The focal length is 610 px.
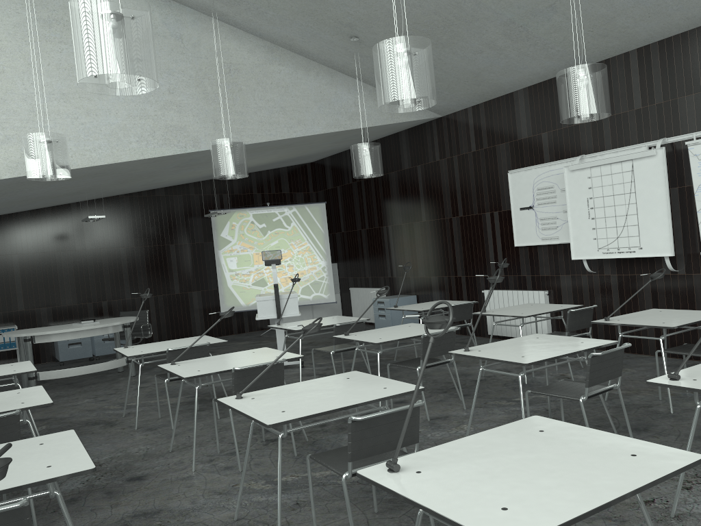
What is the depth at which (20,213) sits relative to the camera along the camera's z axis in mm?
9542

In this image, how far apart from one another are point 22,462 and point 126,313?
7143 millimetres

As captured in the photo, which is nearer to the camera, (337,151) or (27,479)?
(27,479)

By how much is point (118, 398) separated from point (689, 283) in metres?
6.08

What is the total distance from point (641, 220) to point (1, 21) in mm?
6737

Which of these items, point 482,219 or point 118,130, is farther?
point 482,219

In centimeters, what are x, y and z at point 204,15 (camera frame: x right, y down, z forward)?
(-172, -292, 716)

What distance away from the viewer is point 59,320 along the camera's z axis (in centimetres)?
979

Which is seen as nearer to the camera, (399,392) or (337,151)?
(399,392)

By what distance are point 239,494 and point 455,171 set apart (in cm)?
647

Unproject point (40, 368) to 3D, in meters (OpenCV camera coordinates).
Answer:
(-4.67, 1.60, 9.16)

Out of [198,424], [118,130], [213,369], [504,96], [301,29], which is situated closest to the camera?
[213,369]

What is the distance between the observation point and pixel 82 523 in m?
3.43

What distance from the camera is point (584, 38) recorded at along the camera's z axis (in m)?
6.35

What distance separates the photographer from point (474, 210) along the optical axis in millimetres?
8566

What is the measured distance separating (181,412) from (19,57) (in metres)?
3.89

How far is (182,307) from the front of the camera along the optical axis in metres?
10.8

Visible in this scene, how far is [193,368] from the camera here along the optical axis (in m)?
4.35

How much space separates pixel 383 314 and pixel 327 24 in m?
4.58

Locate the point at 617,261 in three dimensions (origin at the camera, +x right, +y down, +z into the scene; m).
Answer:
(2.97, -0.01, 6.75)

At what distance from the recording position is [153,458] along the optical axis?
14.7 feet

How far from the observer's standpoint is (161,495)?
375 cm

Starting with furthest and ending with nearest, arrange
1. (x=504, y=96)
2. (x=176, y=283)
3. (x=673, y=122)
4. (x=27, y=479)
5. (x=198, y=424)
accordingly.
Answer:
(x=176, y=283)
(x=504, y=96)
(x=673, y=122)
(x=198, y=424)
(x=27, y=479)
